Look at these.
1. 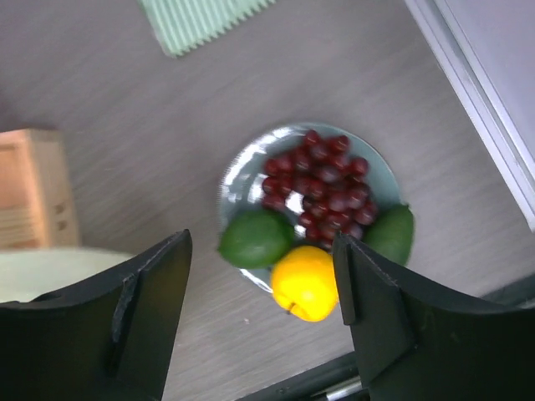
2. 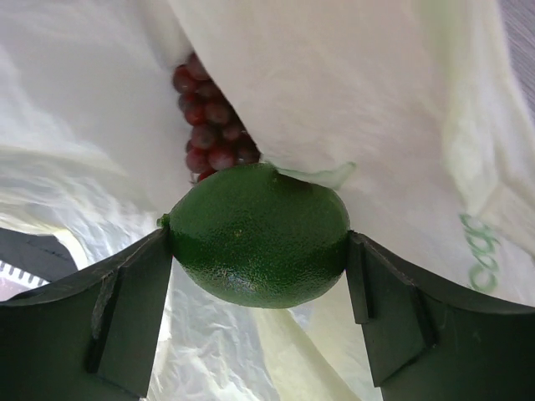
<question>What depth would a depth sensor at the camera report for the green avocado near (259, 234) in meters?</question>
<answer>0.123</answer>
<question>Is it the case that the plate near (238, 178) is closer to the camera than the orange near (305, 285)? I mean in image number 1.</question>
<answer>No</answer>
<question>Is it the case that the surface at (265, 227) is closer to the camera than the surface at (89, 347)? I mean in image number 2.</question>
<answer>No</answer>
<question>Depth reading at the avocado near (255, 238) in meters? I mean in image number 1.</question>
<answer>0.349</answer>
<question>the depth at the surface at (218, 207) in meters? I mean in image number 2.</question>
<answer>0.128</answer>
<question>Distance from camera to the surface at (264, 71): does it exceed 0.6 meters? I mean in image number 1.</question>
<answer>No</answer>
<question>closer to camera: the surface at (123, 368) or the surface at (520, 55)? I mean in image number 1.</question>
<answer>surface at (123, 368)</answer>
